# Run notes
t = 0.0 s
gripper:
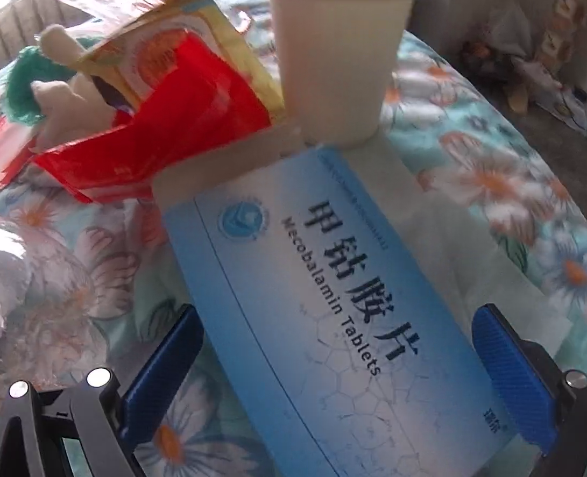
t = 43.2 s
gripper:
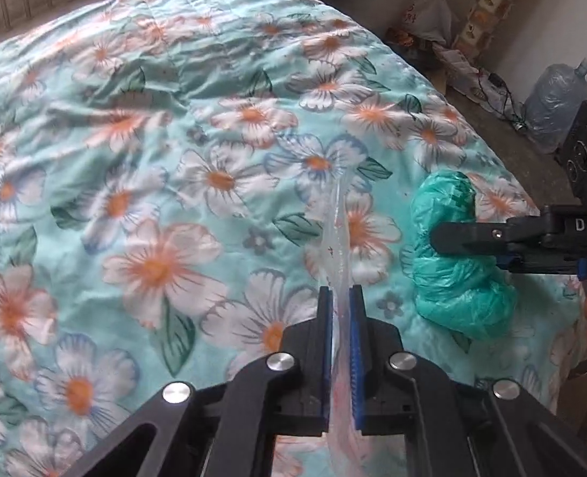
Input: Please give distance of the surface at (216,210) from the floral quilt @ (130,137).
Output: 9.7cm
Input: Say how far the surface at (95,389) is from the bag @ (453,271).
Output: 21.0cm
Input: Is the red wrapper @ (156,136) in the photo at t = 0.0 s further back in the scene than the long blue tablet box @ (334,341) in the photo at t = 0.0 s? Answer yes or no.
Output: Yes
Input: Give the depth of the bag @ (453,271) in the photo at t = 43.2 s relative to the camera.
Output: 17.3cm
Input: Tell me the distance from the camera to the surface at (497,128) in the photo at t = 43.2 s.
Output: 118.4cm
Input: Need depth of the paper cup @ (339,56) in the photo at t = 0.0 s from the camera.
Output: 12.6cm
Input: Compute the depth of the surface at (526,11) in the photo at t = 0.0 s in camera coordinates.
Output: 99.3cm
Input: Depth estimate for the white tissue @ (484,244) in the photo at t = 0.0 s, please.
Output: 12.9cm
